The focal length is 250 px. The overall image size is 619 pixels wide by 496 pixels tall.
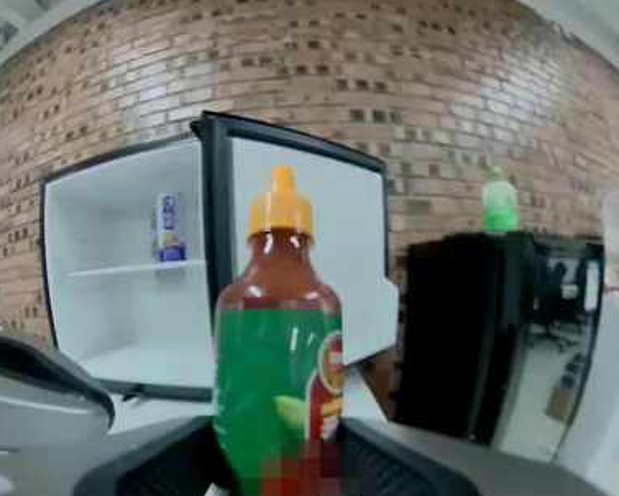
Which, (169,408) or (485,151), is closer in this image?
(169,408)

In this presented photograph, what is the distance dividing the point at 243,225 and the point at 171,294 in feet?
1.209

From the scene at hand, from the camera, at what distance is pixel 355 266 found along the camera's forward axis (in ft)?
1.627

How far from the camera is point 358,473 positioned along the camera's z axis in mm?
65

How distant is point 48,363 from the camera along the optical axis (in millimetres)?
78

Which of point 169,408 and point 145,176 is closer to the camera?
point 169,408

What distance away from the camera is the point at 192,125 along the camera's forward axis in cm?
36.0

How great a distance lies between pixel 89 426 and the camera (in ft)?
0.233

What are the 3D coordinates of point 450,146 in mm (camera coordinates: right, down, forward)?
(493, -365, 827)

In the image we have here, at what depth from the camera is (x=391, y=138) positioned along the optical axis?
812 mm

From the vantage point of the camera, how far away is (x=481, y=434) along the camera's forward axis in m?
0.364

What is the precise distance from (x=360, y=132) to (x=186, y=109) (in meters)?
0.589

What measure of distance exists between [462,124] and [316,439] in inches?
42.64

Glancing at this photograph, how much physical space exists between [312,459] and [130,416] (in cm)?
44.7

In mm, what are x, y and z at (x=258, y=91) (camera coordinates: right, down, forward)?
(-156, -538, 792)

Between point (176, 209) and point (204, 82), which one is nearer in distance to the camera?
point (176, 209)

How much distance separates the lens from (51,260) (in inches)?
14.18

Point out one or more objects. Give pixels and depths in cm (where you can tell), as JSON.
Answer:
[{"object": "black cabinet", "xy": [493, 334], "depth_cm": 41.1}, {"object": "green bottle", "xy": [498, 199]}, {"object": "sauce bottle", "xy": [276, 367], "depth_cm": 7.3}]
